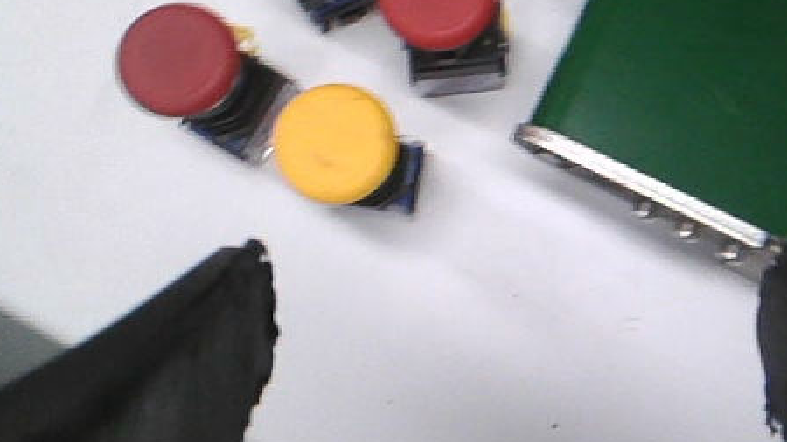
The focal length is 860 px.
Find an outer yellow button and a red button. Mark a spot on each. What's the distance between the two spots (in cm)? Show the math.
Outer yellow button: at (334, 133), depth ~ 26.0 cm
Red button: at (179, 56), depth ~ 26.7 cm
Difference across the image ~ 5.5 cm
Depth difference = 26.7 - 26.0 = 0.7 cm
Straight-line distance = sqrt(difference across the image**2 + depth difference**2) = sqrt(5.5**2 + 0.7**2) = 5.5 cm
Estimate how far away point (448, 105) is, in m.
0.339
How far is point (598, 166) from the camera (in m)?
0.259
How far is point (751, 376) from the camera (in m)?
0.310
